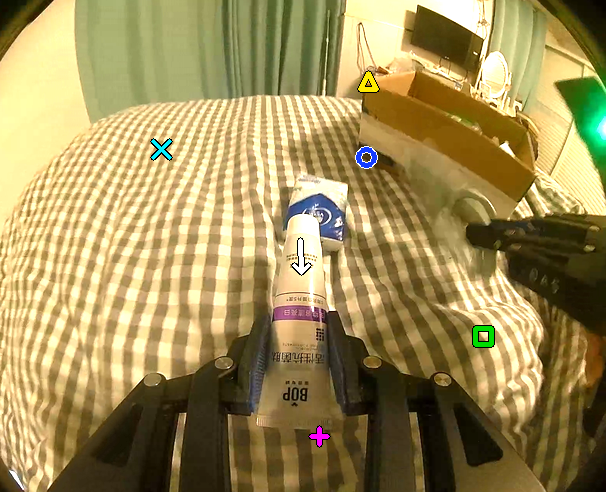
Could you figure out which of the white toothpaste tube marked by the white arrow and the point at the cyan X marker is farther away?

The point at the cyan X marker is the farther one.

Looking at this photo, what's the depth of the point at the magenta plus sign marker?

Maybe 10.0 cm.

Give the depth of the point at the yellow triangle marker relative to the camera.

I'd estimate 21.5 cm.

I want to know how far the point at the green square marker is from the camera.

The point at the green square marker sits about 12.8 cm away.

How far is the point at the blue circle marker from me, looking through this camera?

About 28.8 cm from the camera.

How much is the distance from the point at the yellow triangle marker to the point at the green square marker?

Just about 27.2 cm.

